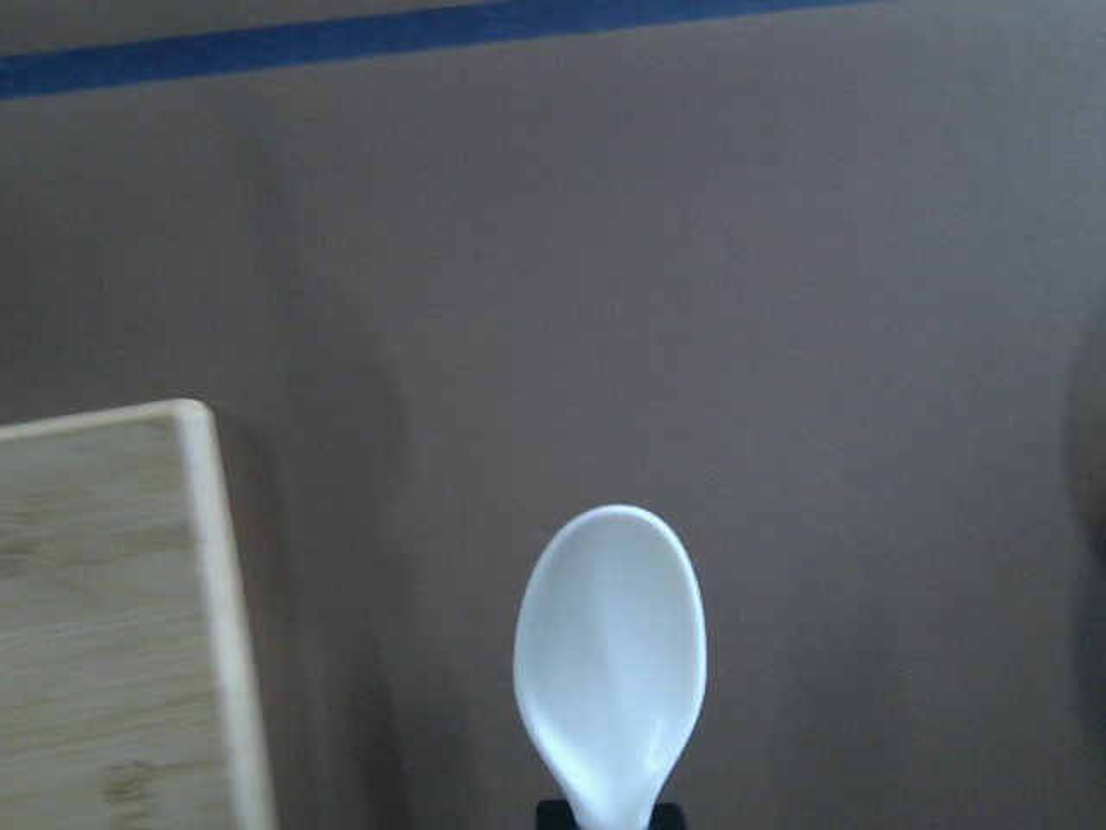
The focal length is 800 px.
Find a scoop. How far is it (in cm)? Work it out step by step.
Pixel: (612, 632)
Edge pixels: (514, 667), (705, 667)
Apparent size = 705 − 514 = 191 px
Actual size ≈ 3.7 cm
Distance = focal length × actual size / apparent size = 800 × 3.7 / 191 = 15.5 cm
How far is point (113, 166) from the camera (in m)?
0.194
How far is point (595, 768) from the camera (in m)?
0.144
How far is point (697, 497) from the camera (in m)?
0.226
